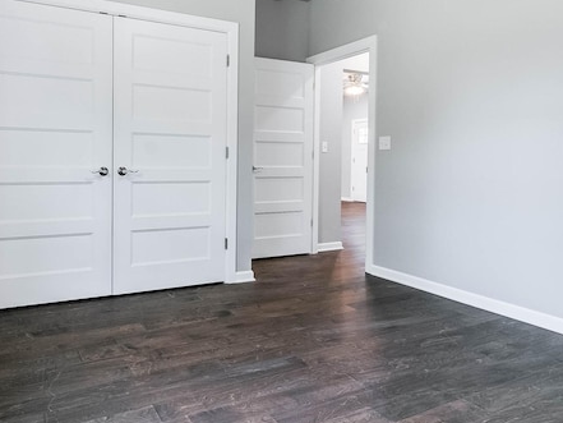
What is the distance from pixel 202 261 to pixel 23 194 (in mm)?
1425

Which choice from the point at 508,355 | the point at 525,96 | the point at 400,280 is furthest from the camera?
the point at 400,280

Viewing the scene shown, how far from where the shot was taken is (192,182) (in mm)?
3416

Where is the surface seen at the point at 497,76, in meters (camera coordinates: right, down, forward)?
(1.47, -0.93, 3.05)

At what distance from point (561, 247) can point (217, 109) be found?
2.53m

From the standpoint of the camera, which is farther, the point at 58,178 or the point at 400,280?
the point at 400,280

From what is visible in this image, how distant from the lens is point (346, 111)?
11.5 m

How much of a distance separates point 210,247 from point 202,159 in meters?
0.73

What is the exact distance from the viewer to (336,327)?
108 inches

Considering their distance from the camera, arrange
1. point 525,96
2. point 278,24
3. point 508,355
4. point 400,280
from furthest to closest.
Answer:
point 278,24
point 400,280
point 525,96
point 508,355

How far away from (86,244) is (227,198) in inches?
45.7

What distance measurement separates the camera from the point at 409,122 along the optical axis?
12.1 ft

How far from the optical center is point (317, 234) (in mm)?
4973

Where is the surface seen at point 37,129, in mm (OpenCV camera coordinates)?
(-1657, -555, 2772)

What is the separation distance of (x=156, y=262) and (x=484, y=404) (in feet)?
7.63

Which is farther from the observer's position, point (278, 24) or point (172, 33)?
point (278, 24)

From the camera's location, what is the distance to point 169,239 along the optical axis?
11.1 ft

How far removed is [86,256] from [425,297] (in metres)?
2.57

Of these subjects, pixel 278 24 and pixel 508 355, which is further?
pixel 278 24

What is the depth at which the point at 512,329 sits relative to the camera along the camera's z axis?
287 cm

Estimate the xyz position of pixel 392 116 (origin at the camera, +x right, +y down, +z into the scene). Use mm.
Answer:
(960, -834, 3840)

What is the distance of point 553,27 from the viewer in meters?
2.75

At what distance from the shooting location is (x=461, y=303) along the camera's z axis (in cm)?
335
